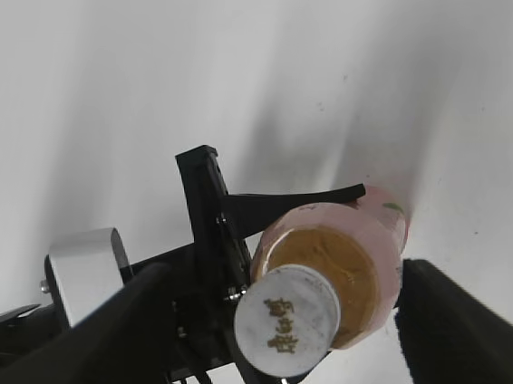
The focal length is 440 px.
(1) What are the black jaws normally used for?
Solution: They are used for gripping and holding objects.
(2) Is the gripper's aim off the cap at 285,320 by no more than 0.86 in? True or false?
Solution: True.
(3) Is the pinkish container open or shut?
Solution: It appears to be shut.
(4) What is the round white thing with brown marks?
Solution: It looks like the cap of a small bottle.
